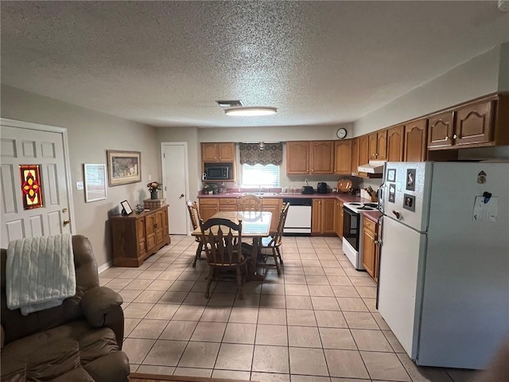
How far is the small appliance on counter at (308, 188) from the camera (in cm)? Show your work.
Endpoints: (307, 179), (307, 194)
Real size: about 32.6 cm
Size in pixels = 194 - 179 = 15 px
Focal length: about 260 px
Distance = focal length * real size / size in pixels = 260 * 32.6 / 15 = 565.1 cm
